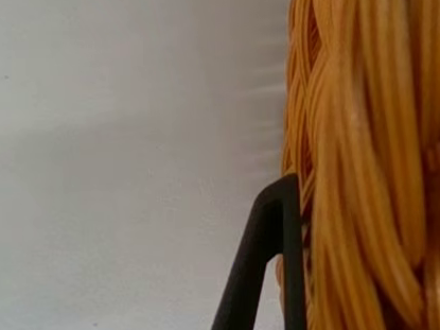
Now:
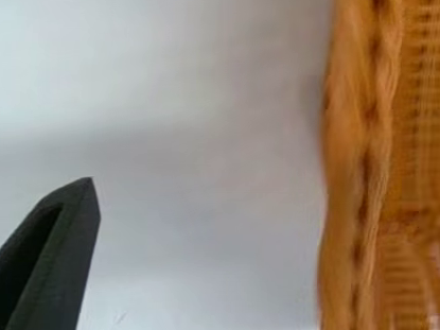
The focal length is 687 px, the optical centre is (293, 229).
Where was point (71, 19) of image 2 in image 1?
out of view
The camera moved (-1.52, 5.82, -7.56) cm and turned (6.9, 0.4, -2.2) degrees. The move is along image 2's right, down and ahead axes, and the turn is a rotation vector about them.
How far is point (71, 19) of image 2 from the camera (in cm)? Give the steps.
In image 1: out of view, so can't triangulate
Depth by eye ≈ 21.4 cm
